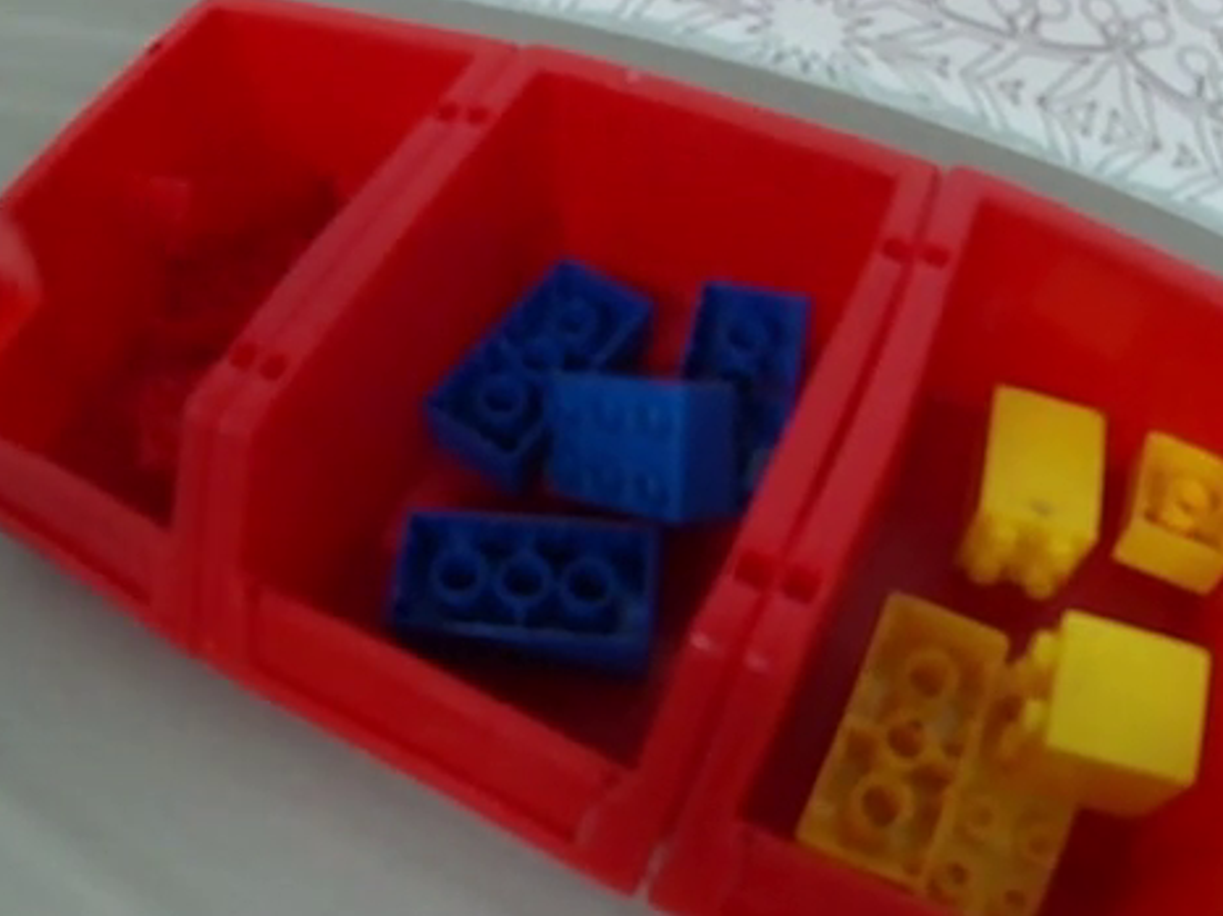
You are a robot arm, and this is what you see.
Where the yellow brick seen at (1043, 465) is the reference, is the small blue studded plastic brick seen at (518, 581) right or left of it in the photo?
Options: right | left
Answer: left
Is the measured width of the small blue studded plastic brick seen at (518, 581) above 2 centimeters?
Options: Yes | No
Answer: Yes
